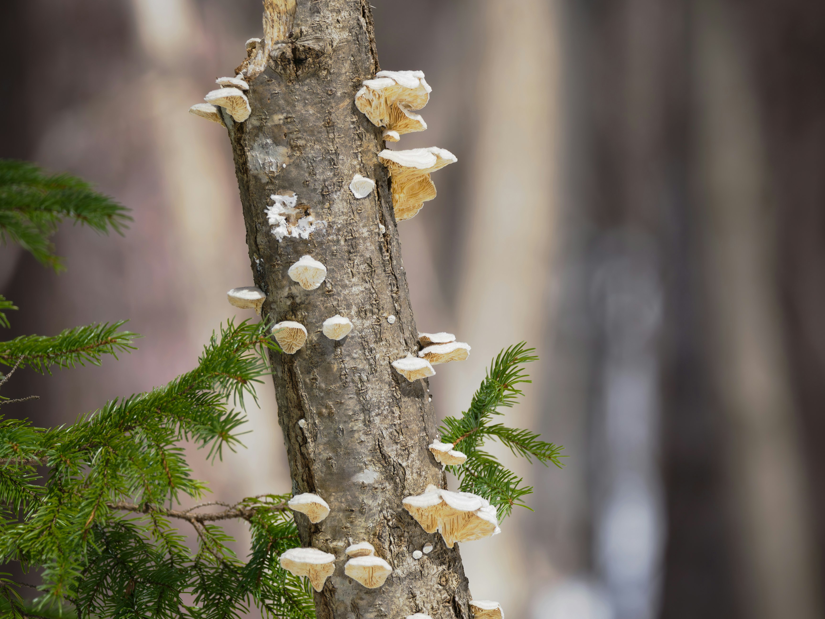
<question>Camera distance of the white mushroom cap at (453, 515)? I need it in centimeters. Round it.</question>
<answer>29 centimeters</answer>
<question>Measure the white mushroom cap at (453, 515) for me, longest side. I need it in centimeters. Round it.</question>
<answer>5 centimeters</answer>
